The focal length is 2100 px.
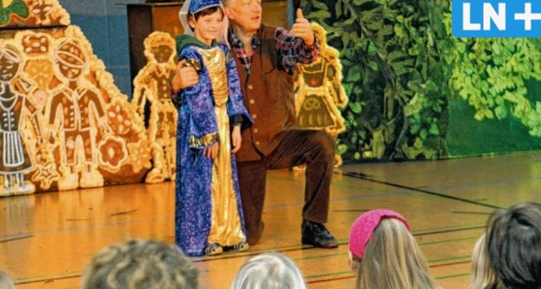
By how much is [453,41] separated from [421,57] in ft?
1.12

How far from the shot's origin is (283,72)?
12369 millimetres

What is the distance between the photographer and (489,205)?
1406 cm

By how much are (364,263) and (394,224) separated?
159 mm

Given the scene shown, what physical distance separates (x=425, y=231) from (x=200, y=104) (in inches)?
69.8

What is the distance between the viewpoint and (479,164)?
1763 cm

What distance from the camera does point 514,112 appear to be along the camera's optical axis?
18.5m

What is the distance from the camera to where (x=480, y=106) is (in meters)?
18.3

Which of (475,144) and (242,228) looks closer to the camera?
(242,228)

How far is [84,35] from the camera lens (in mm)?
16919

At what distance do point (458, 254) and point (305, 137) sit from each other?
4.42 feet

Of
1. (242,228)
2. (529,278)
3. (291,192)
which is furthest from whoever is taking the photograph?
(291,192)

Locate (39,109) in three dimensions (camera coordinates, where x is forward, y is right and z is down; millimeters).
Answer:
(16316, -1797, -274)

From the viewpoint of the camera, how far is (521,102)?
1853cm

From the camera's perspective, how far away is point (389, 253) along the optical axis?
662 cm

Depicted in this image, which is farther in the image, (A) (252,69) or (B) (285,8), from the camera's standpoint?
(B) (285,8)

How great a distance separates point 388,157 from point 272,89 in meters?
5.93

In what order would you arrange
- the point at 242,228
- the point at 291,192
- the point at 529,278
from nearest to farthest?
the point at 529,278
the point at 242,228
the point at 291,192

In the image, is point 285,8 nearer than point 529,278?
No

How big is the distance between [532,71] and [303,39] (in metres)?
6.79

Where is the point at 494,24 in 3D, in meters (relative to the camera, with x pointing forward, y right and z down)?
(19.44, 2.07, -1.11)

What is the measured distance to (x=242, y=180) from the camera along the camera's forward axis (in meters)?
12.3

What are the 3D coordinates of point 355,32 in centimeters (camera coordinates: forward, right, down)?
(1775, 72, -94)
